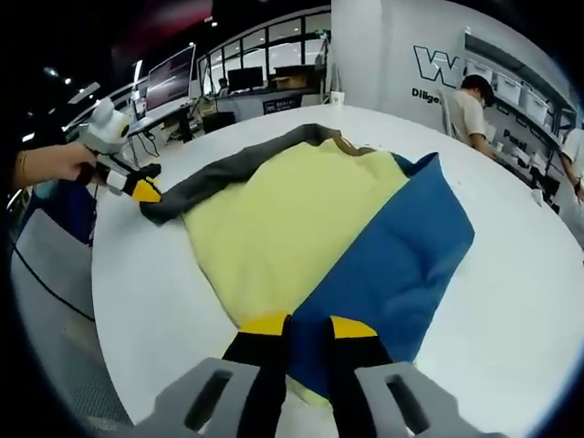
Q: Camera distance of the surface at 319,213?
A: Around 0.218 m
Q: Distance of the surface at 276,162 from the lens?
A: Around 0.304 m
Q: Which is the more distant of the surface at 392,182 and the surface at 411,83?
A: The surface at 411,83
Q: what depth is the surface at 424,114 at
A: Around 1.769 m
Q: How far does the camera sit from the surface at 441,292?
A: Around 0.141 m
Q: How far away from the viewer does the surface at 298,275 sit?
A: Around 0.161 m
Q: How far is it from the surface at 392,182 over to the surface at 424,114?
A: Around 2.478 m
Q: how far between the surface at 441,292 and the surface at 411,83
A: Around 2.695 m
